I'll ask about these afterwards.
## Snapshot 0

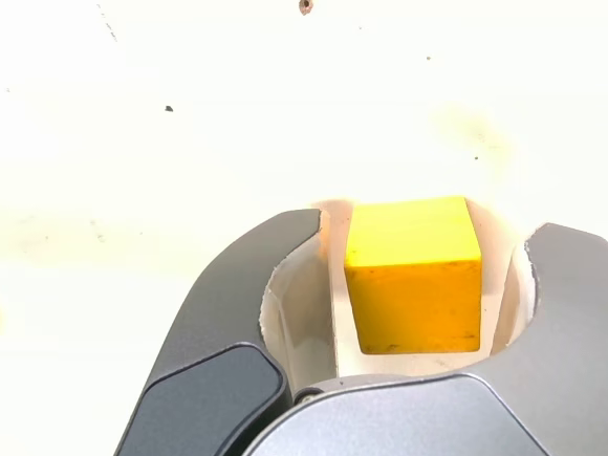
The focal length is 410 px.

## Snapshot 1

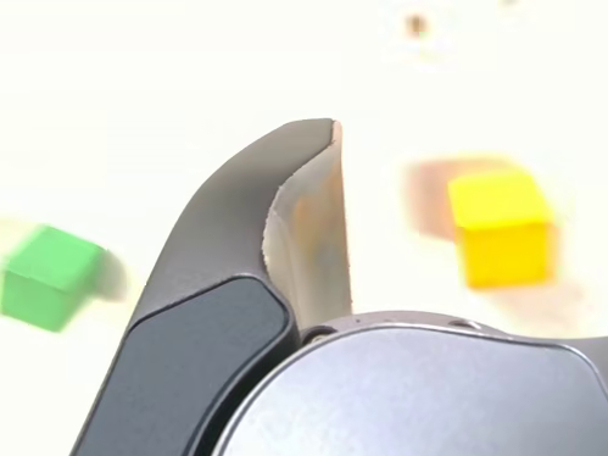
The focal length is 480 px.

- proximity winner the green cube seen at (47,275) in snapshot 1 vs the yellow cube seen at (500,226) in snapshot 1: The yellow cube
